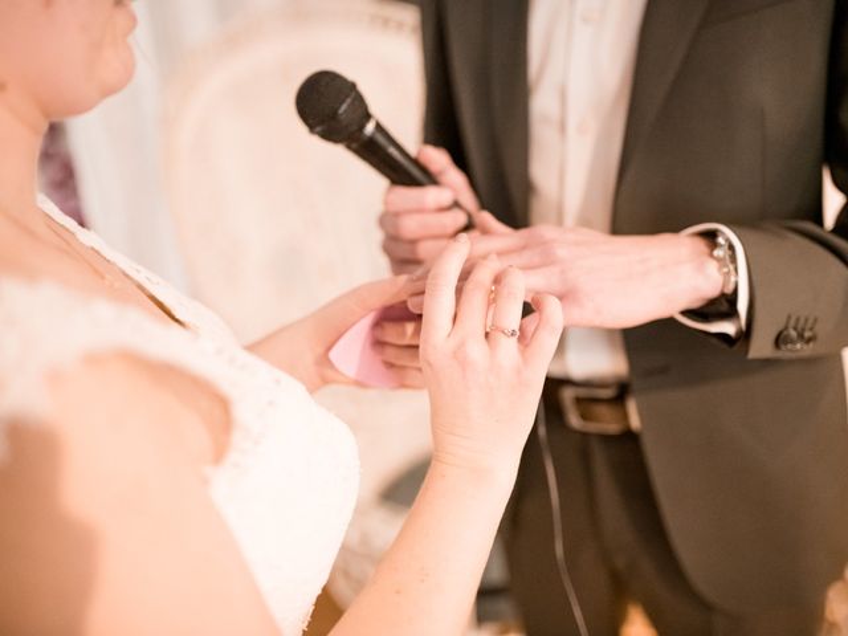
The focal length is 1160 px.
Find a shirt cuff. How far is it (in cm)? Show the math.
Pixel: (742, 288)
Edges: (720, 223), (726, 335)
Size in pixels = sqrt((726 - 720)**2 + (335 - 223)**2) = 112 px
Actual size ~ 8.7 cm
Distance from the camera = focal length * actual size / size in pixels = 1160 * 8.7 / 112 = 90.1 cm
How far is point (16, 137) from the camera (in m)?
0.72
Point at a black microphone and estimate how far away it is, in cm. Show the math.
Pixel: (358, 129)
Edges: (304, 82), (471, 224)
Size in pixels = sqrt((471 - 304)**2 + (224 - 82)**2) = 219 px
Actual size ~ 16.6 cm
Distance from the camera = focal length * actual size / size in pixels = 1160 * 16.6 / 219 = 87.9 cm
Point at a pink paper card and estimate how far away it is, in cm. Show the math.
Pixel: (365, 349)
Edges: (353, 378), (392, 305)
Size in pixels = sqrt((392 - 353)**2 + (378 - 305)**2) = 83 px
Actual size ~ 6.6 cm
Distance from the camera = focal length * actual size / size in pixels = 1160 * 6.6 / 83 = 92.2 cm
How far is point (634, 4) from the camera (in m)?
0.97
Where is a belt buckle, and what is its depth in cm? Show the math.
Pixel: (598, 394)
Edges: (559, 399), (637, 418)
Size in pixels = sqrt((637 - 559)**2 + (418 - 399)**2) = 80 px
Actual size ~ 7.4 cm
Distance from the camera = focal length * actual size / size in pixels = 1160 * 7.4 / 80 = 107.3 cm
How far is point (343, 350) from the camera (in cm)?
92.0
